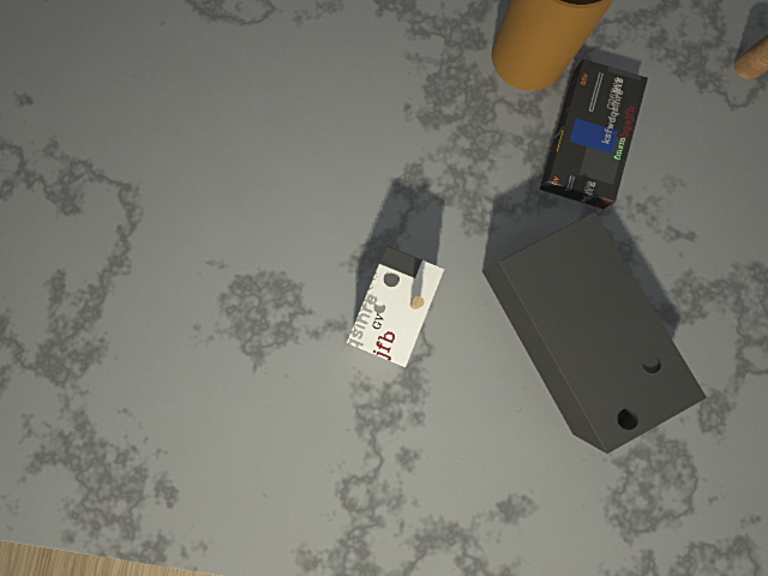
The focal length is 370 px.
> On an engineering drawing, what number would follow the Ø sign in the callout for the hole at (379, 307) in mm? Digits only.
9
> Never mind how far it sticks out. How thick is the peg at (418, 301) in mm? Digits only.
8
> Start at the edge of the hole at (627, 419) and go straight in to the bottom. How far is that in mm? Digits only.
17
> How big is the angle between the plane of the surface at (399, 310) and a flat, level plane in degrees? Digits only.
0
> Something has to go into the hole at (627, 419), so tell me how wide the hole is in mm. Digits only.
16
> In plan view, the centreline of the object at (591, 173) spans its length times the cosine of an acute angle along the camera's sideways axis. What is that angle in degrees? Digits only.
72
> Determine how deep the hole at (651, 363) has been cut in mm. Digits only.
4
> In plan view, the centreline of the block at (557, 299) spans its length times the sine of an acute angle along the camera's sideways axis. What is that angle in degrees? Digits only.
27
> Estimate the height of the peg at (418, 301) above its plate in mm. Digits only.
29
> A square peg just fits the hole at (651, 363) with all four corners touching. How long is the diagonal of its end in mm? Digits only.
15
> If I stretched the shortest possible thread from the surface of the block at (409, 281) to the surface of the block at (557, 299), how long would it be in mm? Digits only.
45
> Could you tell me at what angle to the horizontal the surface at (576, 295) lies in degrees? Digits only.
0
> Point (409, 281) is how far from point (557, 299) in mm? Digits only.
118
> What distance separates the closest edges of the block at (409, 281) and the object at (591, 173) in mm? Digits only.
132
